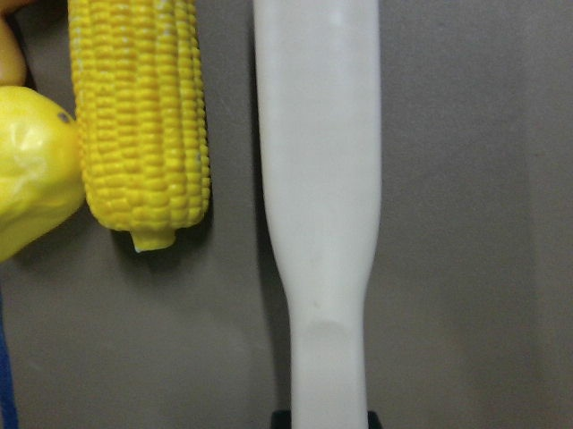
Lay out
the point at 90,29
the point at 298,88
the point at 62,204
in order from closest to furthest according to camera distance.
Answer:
the point at 298,88, the point at 90,29, the point at 62,204

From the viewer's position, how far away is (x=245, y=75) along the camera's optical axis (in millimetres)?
190

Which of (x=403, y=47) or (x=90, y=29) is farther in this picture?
(x=403, y=47)

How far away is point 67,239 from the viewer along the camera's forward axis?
212 mm

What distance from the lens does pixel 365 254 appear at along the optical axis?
124 millimetres

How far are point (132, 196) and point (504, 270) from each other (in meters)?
0.16

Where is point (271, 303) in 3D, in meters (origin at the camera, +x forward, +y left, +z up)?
(0.203, 0.008, -0.044)

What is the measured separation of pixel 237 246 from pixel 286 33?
0.11 metres

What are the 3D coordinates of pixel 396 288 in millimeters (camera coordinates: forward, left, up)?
(194, -51, -35)

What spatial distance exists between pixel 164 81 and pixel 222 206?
65mm

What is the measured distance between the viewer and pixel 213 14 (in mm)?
188

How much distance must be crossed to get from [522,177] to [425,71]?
0.06 m

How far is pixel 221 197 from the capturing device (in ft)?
0.65

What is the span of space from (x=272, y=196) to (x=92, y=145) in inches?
3.13

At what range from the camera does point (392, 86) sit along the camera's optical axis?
18.3 centimetres

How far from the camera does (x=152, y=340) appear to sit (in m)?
0.21

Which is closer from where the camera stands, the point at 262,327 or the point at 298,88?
the point at 298,88

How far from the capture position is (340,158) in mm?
119

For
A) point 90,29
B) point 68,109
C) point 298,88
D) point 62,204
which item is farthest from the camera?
point 68,109

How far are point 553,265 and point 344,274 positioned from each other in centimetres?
12.0

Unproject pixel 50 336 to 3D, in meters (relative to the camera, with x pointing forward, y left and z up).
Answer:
(0.221, 0.127, -0.066)

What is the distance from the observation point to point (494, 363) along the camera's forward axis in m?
0.19
